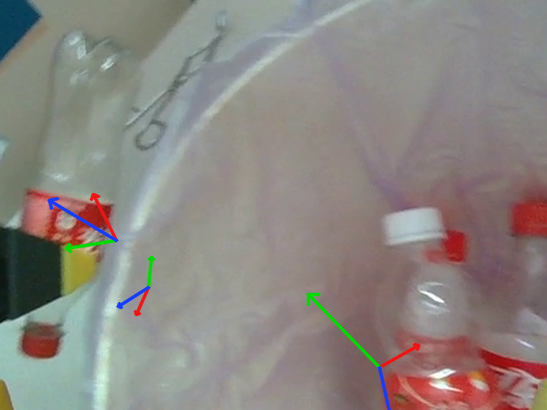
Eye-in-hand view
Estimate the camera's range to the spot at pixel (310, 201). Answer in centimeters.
27.0
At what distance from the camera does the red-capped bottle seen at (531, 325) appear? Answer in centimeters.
28.5
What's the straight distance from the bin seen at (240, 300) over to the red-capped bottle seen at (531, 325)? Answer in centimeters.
16.2
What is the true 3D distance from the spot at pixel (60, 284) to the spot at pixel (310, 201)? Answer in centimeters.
19.2
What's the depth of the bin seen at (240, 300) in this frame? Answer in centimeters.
24.8
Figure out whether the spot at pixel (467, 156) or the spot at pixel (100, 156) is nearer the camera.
spot at pixel (467, 156)
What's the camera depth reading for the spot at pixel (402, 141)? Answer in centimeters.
26.7
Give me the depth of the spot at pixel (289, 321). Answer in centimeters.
28.7
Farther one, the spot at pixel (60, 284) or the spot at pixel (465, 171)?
spot at pixel (60, 284)
